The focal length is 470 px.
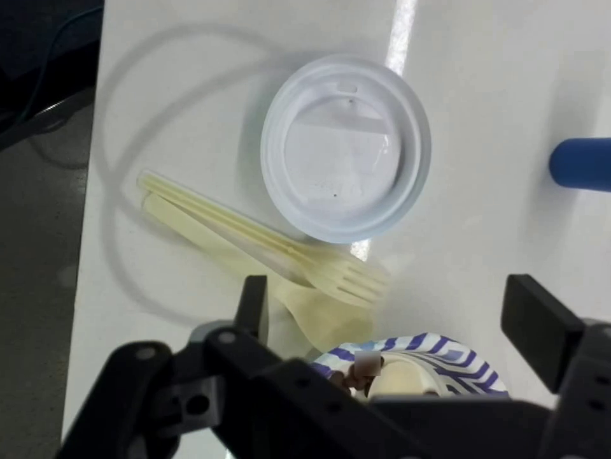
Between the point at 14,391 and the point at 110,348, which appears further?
the point at 14,391

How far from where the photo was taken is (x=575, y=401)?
0.085 meters

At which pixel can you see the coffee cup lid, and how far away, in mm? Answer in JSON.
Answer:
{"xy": [345, 149], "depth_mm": 260}

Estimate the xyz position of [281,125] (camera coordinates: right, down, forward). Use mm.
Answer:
(-13, -56, 251)

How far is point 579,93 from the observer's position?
0.915 ft

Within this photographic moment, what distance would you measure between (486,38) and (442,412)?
0.236 m

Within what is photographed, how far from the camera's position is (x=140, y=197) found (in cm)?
24.5

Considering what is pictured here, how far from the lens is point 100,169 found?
0.785ft

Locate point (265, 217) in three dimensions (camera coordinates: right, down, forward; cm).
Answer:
(-2.2, -0.7, 25.9)

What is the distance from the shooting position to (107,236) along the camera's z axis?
245 mm

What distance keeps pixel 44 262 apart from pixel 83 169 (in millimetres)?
237

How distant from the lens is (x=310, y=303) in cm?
26.5

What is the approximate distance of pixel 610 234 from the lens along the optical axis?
0.984 feet

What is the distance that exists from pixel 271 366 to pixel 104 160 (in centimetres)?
18.2

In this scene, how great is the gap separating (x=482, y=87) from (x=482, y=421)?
22.4 cm

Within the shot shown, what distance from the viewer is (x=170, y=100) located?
0.787ft

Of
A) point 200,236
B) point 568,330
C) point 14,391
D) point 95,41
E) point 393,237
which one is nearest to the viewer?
point 568,330

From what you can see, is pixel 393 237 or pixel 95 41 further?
pixel 95 41
